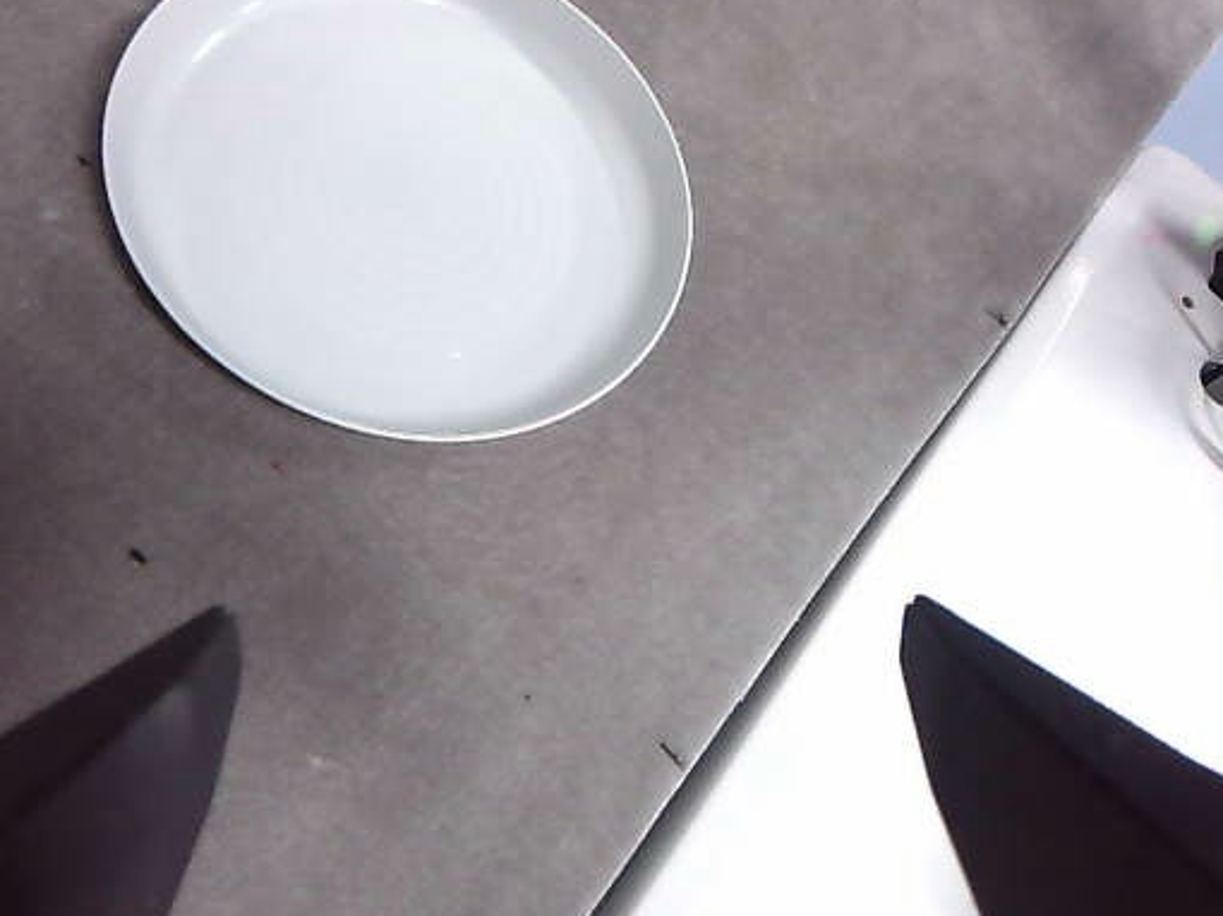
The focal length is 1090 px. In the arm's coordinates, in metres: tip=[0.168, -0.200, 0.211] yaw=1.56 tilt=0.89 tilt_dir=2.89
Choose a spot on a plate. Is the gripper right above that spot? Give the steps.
Plate: pixel (399, 176)
Spot straight below the gripper: (376, 823)
Offset right in the picture: about -0.010 m (as if seen from straight overhead; perspective puts the point's pixel right of the landing spot)
Offset up in the picture: about 0.195 m
Picture right, in the arm's axes = (cos(yaw), sin(yaw)) = (cos(1.56), sin(1.56)) = (0.011, 1.000)
Picture up, in the arm's axes = (-sin(yaw), cos(yaw)) = (-1.000, 0.011)
Move = offset right * picture right + offset up * picture up = -0.010 * (0.011, 1.000) + 0.195 * (-1.000, 0.011) = (-0.195, -0.008) m
Goal = tip + move = (0.168, -0.200) + (-0.195, -0.008) = (-0.027, -0.208) m
Length of the move = sqrt((-0.195)^2 + (-0.008)^2) = 0.195 m
Lined up (within 0.02 m)? 0.195 >= 0.02, so no
